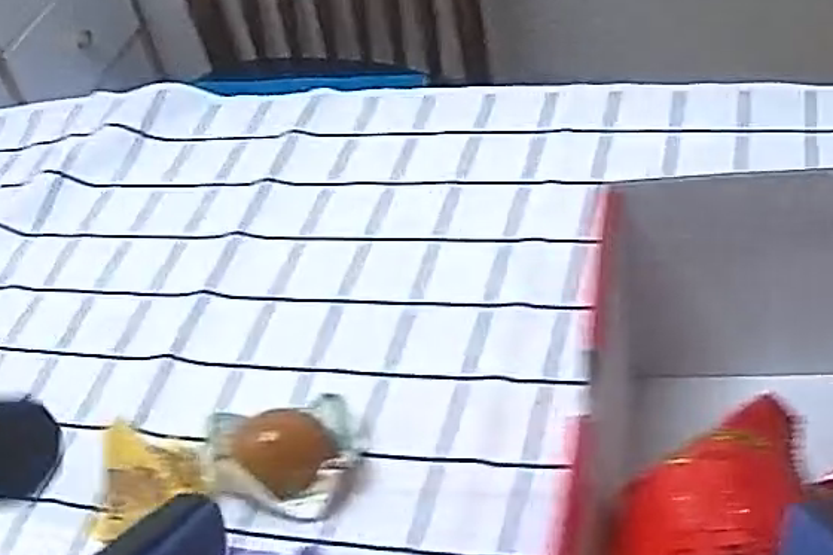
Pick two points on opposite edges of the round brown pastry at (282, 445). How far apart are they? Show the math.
Physical span: about 3.8 cm
Edge pixels: (251, 416), (317, 478)
Span in pixels = sqrt((317 - 251)^2 + (478 - 416)^2) = 91 px
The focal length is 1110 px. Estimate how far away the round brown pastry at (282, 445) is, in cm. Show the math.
Distance = focal length * physical span / span in pixels = 1110 * 3.8 / 91 = 46.4 cm
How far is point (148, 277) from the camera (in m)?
0.577
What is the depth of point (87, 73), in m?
1.268
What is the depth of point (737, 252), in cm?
41.4
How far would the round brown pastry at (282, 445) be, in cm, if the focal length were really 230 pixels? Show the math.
Distance = focal length * physical span / span in pixels = 230 * 3.8 / 91 = 9.6 cm
